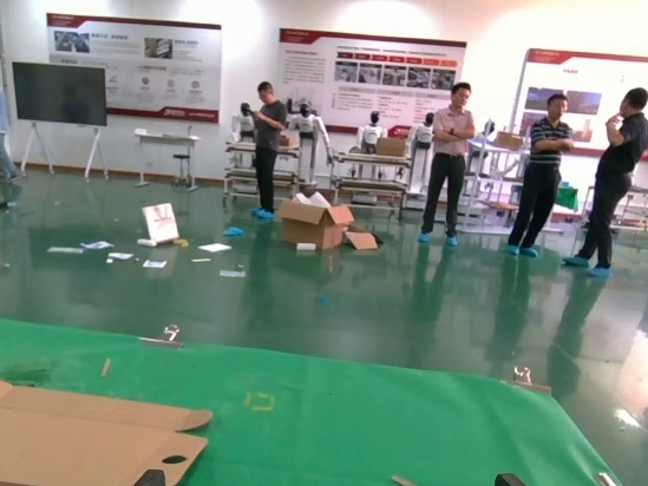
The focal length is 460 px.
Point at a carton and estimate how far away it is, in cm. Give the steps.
Location: (306, 223)
Opposite edges: (281, 221), (342, 228)
Size in pixels = sqrt((342 - 281)^2 + (228 - 221)^2) = 61 px
Real size ≈ 57.3 cm
Depth = focal length * real size / size in pixels = 460 * 57.3 / 61 = 432.1 cm
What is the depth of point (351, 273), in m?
3.648
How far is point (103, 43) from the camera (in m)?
5.420
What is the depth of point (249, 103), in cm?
538.5
